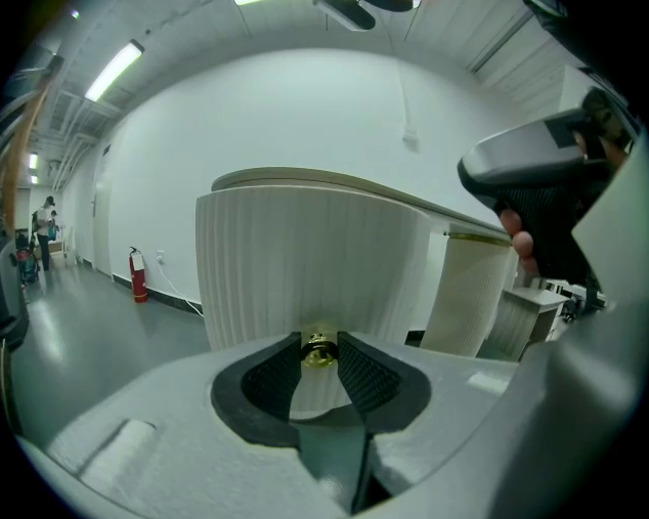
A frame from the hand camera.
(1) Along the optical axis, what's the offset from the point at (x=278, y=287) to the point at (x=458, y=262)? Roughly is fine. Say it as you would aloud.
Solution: forty-one centimetres
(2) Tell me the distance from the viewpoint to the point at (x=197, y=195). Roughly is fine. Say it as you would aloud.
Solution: eighty-three centimetres
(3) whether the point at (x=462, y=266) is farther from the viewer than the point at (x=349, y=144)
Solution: no
